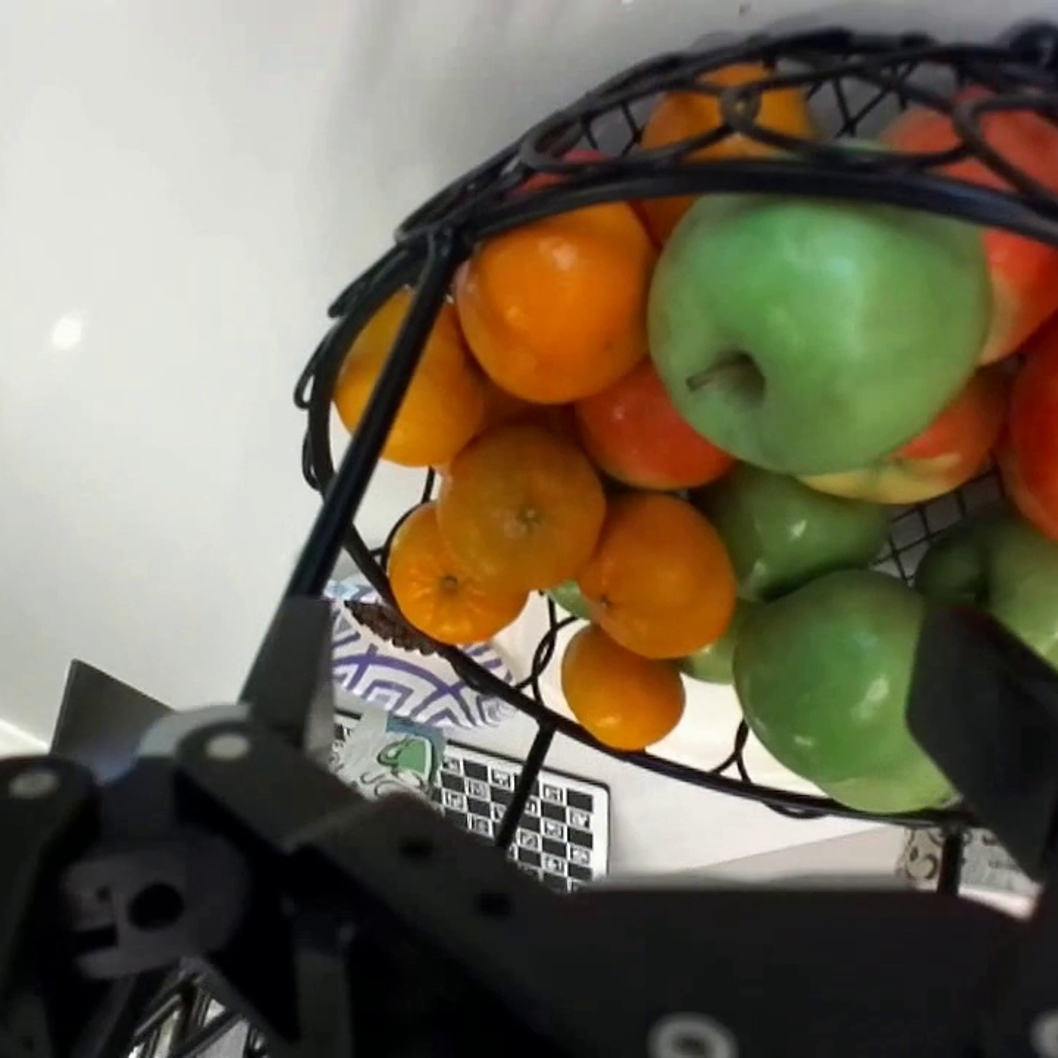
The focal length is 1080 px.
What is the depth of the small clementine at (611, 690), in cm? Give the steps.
Actual size ≈ 5.0 cm
Edge pixels: (561, 667), (678, 722)
Apparent size = sqrt((678 - 561)^2 + (722 - 667)^2) = 129 px
Depth = focal length * actual size / apparent size = 1080 * 5.0 / 129 = 41.9 cm
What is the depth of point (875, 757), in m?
0.348
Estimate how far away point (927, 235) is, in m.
0.220
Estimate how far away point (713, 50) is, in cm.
30.3
